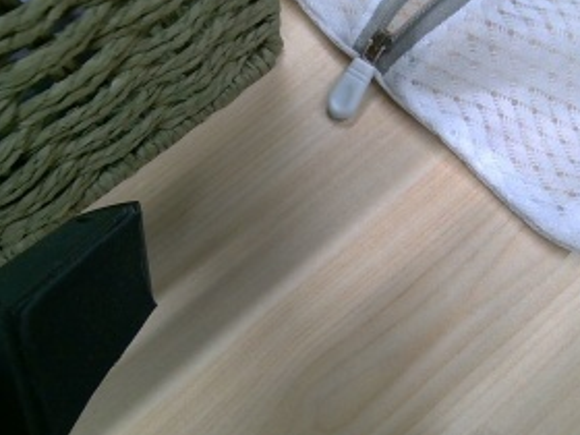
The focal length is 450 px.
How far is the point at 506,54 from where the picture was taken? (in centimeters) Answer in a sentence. Measured from the camera, the point at 506,54 is 14.9 centimeters away.
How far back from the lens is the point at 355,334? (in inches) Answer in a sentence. The distance from the camera to the point at 355,334 is 5.3 inches.
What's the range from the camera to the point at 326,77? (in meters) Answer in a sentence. The distance between the lens and the point at 326,77 is 0.153 meters.
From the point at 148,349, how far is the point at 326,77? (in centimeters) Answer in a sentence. As the crow flies, the point at 148,349 to the point at 326,77 is 10.4 centimeters.
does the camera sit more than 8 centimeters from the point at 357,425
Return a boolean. true
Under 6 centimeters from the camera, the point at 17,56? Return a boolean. false
